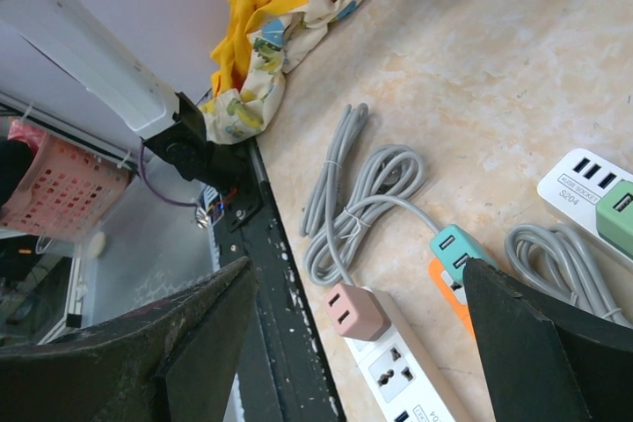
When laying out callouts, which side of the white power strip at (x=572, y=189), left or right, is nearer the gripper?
left
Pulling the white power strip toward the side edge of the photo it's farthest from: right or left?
left
